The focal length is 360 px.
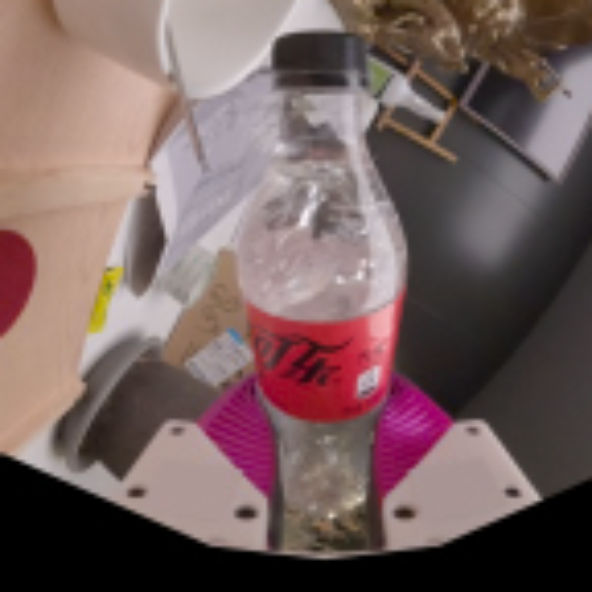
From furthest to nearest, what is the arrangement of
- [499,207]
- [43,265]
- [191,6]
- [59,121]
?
[499,207] > [43,265] > [59,121] > [191,6]

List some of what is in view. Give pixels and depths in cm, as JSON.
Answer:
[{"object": "bottle", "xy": [318, 269], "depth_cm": 8.3}]

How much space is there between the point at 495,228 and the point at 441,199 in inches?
17.46

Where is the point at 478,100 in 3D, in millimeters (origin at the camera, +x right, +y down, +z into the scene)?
(1117, -1160, 1748)

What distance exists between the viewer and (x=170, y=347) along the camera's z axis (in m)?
0.725

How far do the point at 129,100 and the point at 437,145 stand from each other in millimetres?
2235

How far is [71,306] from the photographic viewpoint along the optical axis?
10.88 inches

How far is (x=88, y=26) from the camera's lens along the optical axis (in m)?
0.082

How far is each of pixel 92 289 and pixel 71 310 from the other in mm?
30

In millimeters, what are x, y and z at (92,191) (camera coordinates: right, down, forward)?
(-132, -60, 196)

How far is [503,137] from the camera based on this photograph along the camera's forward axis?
1.811 m

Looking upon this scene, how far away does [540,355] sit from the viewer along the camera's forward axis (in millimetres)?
2165

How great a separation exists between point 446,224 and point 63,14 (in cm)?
240.5

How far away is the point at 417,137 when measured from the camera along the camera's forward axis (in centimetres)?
194.6

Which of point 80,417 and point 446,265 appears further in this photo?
point 446,265

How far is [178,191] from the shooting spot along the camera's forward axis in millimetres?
311

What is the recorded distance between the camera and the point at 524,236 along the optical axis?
211.8 cm

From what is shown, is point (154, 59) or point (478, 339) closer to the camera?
point (154, 59)
